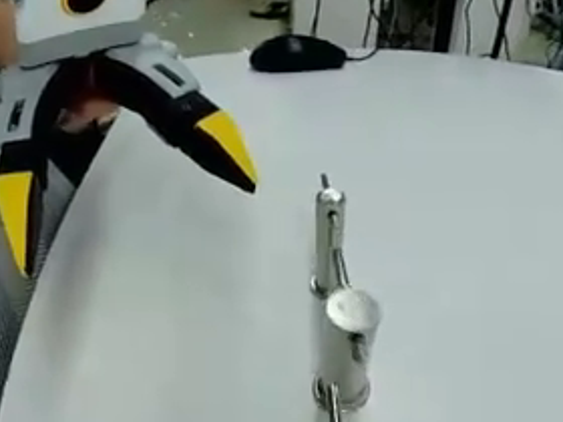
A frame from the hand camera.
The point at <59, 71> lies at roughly 21.3 centimetres from the camera.
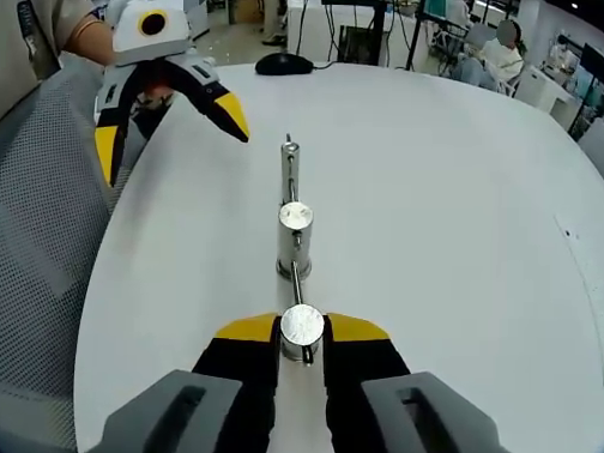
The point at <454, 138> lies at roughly 31.3 centimetres from the camera.
